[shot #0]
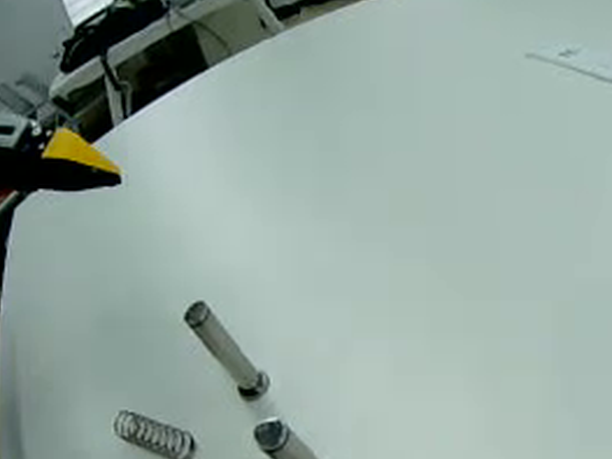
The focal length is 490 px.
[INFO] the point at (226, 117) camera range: 547 millimetres
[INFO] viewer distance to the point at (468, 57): 474 millimetres
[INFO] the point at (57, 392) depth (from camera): 307 millimetres
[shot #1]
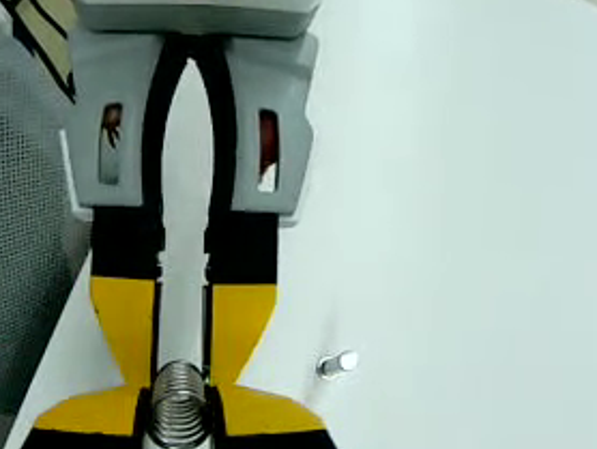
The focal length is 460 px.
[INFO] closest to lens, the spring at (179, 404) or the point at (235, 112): the spring at (179, 404)
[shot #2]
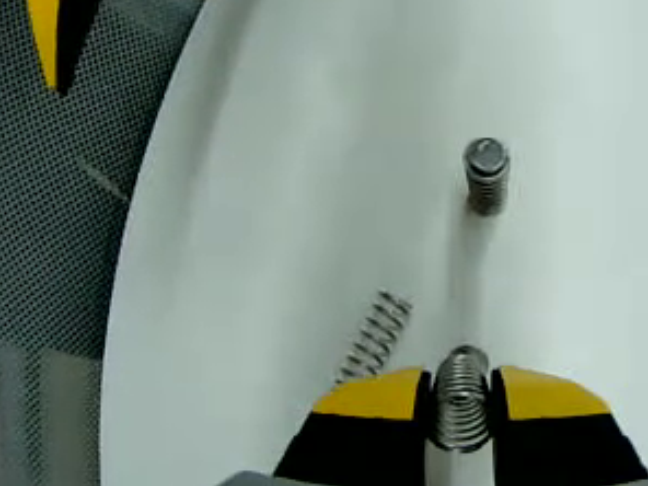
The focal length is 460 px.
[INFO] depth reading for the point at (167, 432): 231 millimetres
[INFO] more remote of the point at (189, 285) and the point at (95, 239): the point at (95, 239)
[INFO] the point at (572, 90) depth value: 188 millimetres
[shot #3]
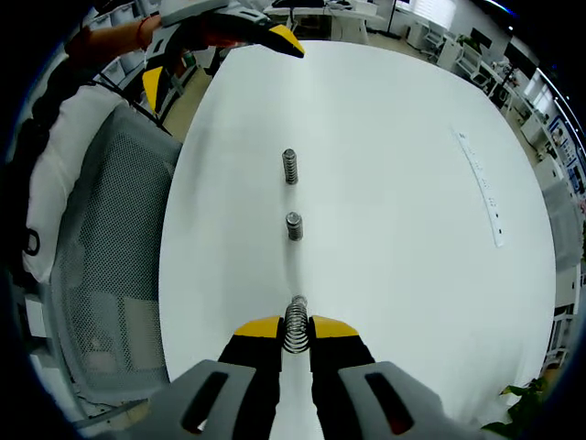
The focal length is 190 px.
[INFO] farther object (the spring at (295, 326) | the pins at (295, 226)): the pins
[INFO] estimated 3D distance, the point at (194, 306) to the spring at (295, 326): 168 millimetres
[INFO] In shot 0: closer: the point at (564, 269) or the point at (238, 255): the point at (564, 269)
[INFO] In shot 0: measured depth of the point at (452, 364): 204 millimetres
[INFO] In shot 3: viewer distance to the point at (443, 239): 223 millimetres
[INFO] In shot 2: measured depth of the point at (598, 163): 179 millimetres
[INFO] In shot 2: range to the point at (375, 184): 213 millimetres
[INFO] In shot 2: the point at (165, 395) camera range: 235 millimetres
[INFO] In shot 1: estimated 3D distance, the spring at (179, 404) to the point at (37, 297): 291 millimetres
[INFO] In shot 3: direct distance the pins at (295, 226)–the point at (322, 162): 129 millimetres
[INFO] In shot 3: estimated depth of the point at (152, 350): 182 millimetres
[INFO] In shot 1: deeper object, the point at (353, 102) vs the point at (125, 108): the point at (353, 102)
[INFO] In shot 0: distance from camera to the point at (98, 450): 250 millimetres
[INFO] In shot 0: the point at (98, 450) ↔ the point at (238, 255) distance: 152 millimetres
